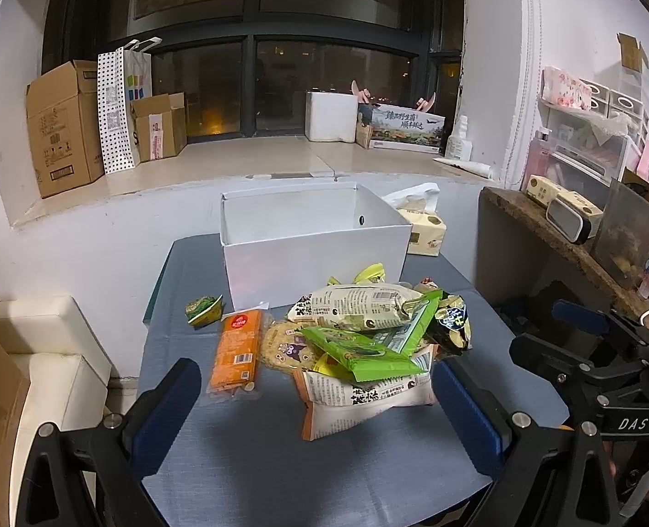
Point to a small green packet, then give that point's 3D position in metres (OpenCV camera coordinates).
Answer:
(204,310), at (-0.167, 0.064, 0.364)

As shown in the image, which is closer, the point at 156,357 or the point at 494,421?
the point at 494,421

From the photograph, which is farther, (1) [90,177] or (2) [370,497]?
(1) [90,177]

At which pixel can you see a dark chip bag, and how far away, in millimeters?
(452, 327), 326 millimeters

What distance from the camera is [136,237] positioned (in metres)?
0.552

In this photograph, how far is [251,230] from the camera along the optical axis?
21.88 inches

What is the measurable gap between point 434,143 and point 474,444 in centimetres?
108.2

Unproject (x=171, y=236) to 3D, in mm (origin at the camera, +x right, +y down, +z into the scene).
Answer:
(-351, -66, 580)

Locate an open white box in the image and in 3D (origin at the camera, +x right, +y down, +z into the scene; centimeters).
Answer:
[315, 245], at (-1.3, -2.4, 38.5)

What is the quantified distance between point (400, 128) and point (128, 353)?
3.952 feet

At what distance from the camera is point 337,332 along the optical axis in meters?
0.325

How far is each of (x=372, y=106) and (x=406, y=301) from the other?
77.1 cm

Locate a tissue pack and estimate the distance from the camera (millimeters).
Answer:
(424,231), 544 millimeters

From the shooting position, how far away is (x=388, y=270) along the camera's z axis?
0.463m

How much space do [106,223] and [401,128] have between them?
93.6 cm

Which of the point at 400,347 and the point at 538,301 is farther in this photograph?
the point at 538,301

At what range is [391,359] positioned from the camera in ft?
0.799

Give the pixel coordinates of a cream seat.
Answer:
(49, 350)

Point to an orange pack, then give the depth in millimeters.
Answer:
(237, 350), 318 millimeters

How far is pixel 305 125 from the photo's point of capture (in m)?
1.039

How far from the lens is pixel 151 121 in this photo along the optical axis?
2.177 feet

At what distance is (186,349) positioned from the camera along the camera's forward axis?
0.342 meters

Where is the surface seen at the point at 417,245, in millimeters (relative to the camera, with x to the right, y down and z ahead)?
(194, -38, 564)
